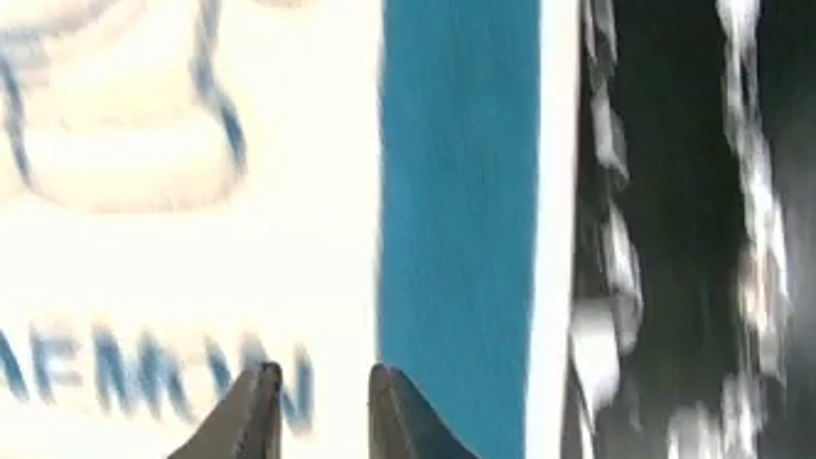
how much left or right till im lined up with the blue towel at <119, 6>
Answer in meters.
left by 0.067 meters
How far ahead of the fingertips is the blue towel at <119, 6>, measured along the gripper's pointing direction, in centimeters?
about 18.4 centimeters
